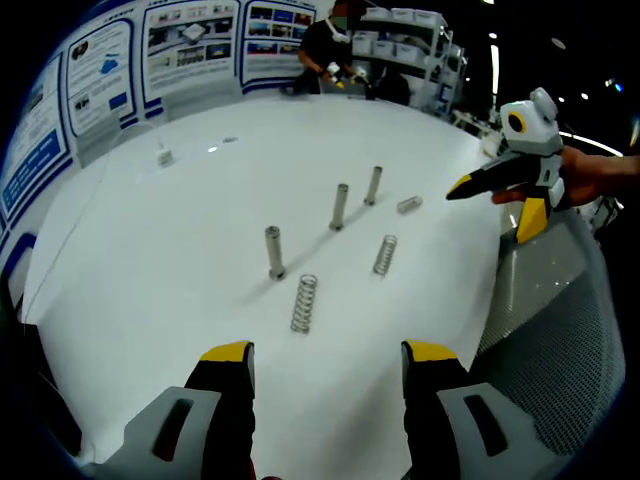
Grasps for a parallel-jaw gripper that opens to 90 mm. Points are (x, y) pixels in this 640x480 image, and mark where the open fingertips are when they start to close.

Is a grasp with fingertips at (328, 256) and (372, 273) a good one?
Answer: No

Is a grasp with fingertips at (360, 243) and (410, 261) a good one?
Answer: Yes

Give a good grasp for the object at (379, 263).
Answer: [[369, 248], [401, 262]]

